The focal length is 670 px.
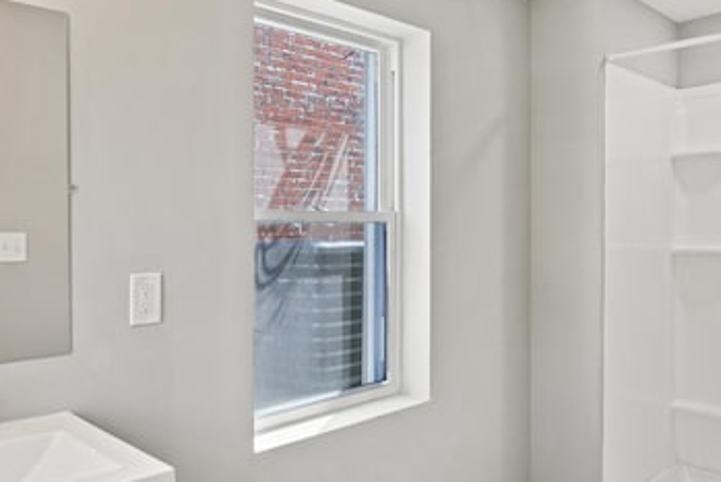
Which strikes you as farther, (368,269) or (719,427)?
(719,427)

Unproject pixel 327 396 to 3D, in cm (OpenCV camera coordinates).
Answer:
(-12, 57, 246)

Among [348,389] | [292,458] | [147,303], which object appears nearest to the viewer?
[147,303]

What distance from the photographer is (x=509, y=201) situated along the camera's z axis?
3.01 m

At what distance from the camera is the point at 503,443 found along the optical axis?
3.01 m

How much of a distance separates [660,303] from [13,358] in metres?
2.90

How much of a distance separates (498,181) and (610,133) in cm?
54

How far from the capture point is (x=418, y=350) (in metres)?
2.66

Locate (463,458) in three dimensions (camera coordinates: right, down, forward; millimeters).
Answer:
(426, 899, 2808)

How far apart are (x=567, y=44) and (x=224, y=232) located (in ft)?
6.21

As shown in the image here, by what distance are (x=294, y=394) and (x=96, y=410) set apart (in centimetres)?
81

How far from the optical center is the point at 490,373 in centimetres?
293

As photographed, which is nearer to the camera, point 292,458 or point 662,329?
point 292,458

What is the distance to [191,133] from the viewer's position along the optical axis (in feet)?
6.09

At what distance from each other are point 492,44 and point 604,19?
20.4 inches

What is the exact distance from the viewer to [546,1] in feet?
10.1

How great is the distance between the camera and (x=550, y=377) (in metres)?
3.08

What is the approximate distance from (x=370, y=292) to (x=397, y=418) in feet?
1.60

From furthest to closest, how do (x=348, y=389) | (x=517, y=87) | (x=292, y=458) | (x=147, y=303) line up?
(x=517, y=87)
(x=348, y=389)
(x=292, y=458)
(x=147, y=303)

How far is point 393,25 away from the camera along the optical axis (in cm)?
250

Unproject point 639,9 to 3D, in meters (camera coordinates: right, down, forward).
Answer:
(1.33, -1.11, 3.22)

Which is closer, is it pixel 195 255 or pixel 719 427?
pixel 195 255

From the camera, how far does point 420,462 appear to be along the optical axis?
261cm
